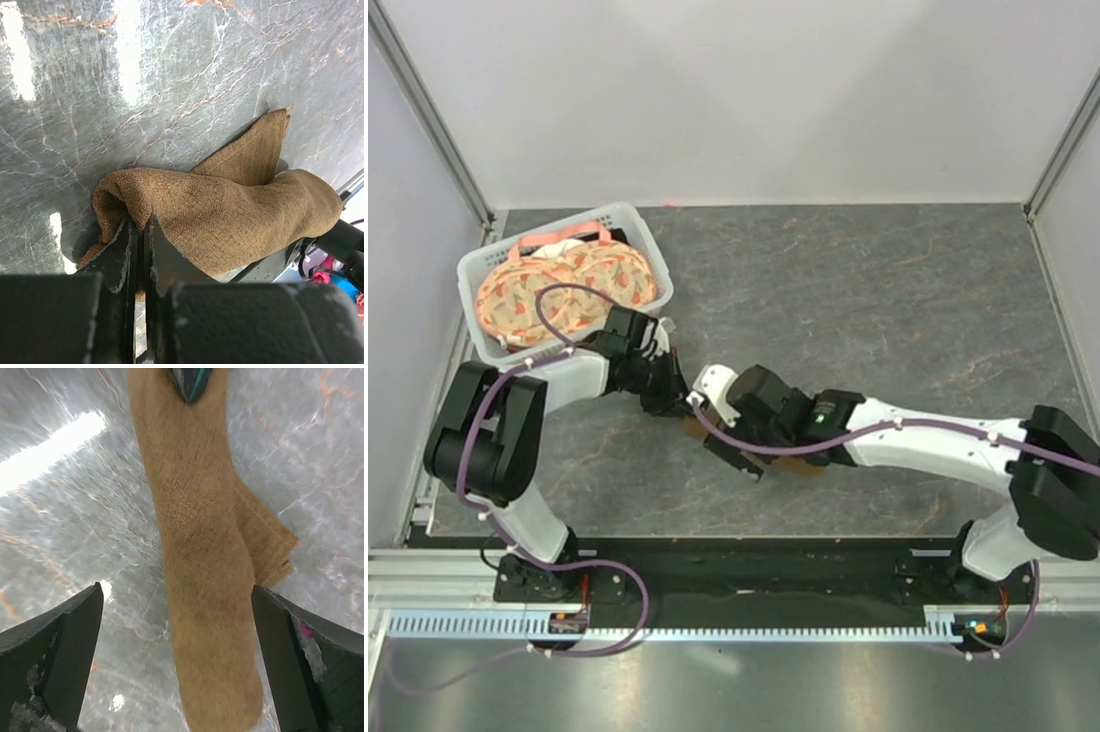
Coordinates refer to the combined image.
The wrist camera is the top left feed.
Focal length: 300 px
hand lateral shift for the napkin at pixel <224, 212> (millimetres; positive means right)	47
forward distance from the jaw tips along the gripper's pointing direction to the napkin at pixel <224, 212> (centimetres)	1.5
